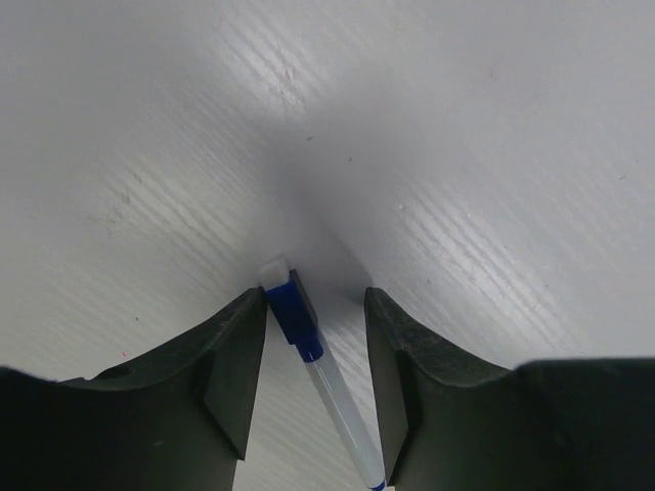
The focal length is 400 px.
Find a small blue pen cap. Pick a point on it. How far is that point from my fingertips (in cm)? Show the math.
Where the fingertips would meet: pixel (314, 295), depth ≈ 14.9 cm
Small blue pen cap: pixel (288, 299), depth ≈ 14.3 cm
Forward = object depth - fingertip depth = 14.3 - 14.9 = -0.6 cm
Right of the fingertips ≈ -0.9 cm
Down from the fingertips ≈ 0.1 cm
Straight-line distance = √(forward² + right² + down²) = √((-0.6)² + (-0.9)² + 0.1²) = 1.1 cm
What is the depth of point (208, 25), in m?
0.125
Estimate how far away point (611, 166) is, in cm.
13.9
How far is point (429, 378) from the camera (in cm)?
6.4
